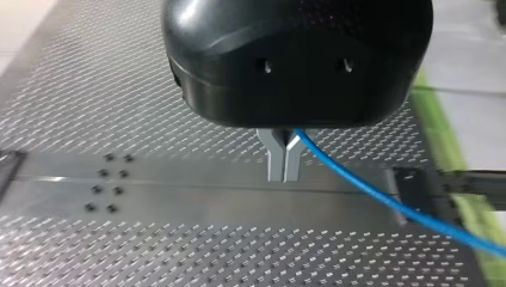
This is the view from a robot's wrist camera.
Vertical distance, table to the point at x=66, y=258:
0 cm
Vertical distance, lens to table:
45 cm
